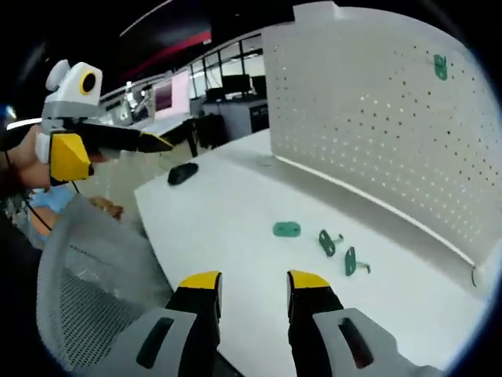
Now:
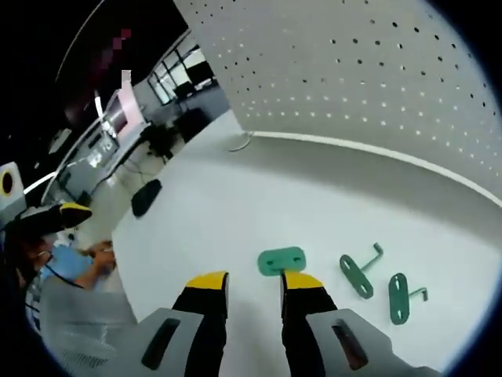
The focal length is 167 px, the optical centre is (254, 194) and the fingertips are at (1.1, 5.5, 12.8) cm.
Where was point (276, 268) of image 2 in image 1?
[283, 232]
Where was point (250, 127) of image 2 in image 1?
[277, 153]
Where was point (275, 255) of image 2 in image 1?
[284, 225]
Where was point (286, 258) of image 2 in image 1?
[290, 228]
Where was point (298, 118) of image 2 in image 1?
[313, 158]
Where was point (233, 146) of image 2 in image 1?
[262, 161]
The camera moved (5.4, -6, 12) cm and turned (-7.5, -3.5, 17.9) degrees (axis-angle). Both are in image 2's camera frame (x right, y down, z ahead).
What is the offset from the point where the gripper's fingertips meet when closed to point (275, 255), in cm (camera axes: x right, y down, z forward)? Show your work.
Same point in image 1: (284, 225)
Lens distortion: small
With the camera's turn undone = (284, 225) rotated by (7.5, 3.5, -17.9) degrees = (299, 191)
Parallax in y = 191 − 255 = -64 px
Pixels from centre = 191 − 194 = -3 px
Depth = (focal length × move down − pixels from centre × move ahead) ÷ parallax = (167 × (-6) − (-3) × 12) ÷ (-64) = (-1002 − (-36)) ÷ (-64) = -966 ÷ (-64) = 15.1 cm
Right of the camera ≈ 2.1 cm
Down from the camera ≈ 5.8 cm
Offset = (right, down, depth) − fingertips = (2.1, 5.8, 15.1) − (1.1, 5.5, 12.8) = (1.0, 0.3, 2.3) cm
Between the fingers? no
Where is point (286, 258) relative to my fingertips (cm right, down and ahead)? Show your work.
Same point in image 1: (290, 228)
Lens distortion: small
With the camera's turn undone = (290, 228) rotated by (7.5, 3.5, -17.9) degrees = (306, 192)
Parallax in y = 192 − 258 = -66 px
Pixels from centre = 192 − 194 = -2 px
Depth = (focal length × move down − pixels from centre × move ahead) ÷ parallax = (167 × (-6) − (-2) × 12) ÷ (-66) = (-1002 − (-24)) ÷ (-66) = -978 ÷ (-66) = 14.8 cm
Right of the camera ≈ 3.1 cm
Down from the camera ≈ 6.1 cm
Offset = (right, down, depth) − fingertips = (3.1, 6.1, 14.8) − (1.1, 5.5, 12.8) = (2.0, 0.6, 2.0) cm
Between the fingers? no
